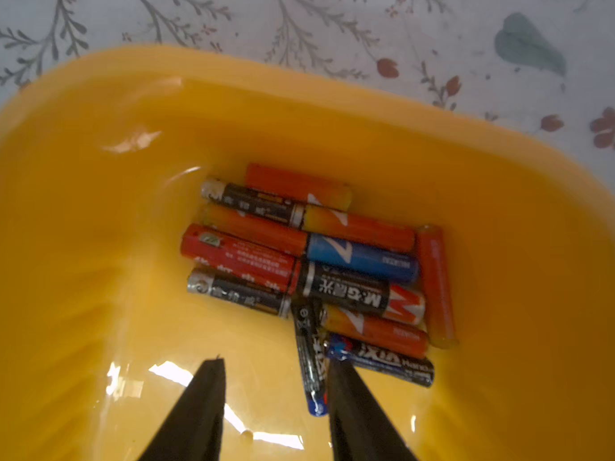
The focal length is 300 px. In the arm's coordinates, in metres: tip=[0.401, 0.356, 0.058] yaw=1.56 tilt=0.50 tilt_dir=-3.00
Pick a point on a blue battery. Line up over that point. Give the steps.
Blue battery: pixel (387, 265)
Where the gripper would land: (283, 336)
Error right in the image ≈ 0.042 m
Error up in the image ≈ 0.030 m
Image right, in the arm's axes = (cos(yaw), sin(yaw)) = (cos(1.56), sin(1.56)) = (0.011, 1.000)
Image up, in the arm's axes = (-sin(yaw), cos(yaw)) = (-1.000, 0.011)
Move = error right * image right + error up * image up = 0.042 * (0.011, 1.000) + 0.030 * (-1.000, 0.011) = (-0.030, 0.042) m
Goal = tip + move = (0.401, 0.356) + (-0.030, 0.042) = (0.371, 0.398) m
Length of the move = sqrt((-0.030)^2 + 0.042^2) = 0.052 m
Already lined up (within 0.02 m)? 0.052 >= 0.02, so no
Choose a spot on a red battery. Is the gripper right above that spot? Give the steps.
Red battery: pixel (250, 261)
Where the gripper would land: (283, 336)
Error right in the image ≈ -0.012 m
Error up in the image ≈ 0.032 m
Image right, in the arm's axes = (cos(yaw), sin(yaw)) = (cos(1.56), sin(1.56)) = (0.011, 1.000)
Image up, in the arm's axes = (-sin(yaw), cos(yaw)) = (-1.000, 0.011)
Move = error right * image right + error up * image up = -0.012 * (0.011, 1.000) + 0.032 * (-1.000, 0.011) = (-0.032, -0.012) m
Goal = tip + move = (0.401, 0.356) + (-0.032, -0.012) = (0.369, 0.344) m
Length of the move = sqrt((-0.032)^2 + (-0.012)^2) = 0.034 m
Lined up (within 0.02 m)? 0.034 >= 0.02, so no
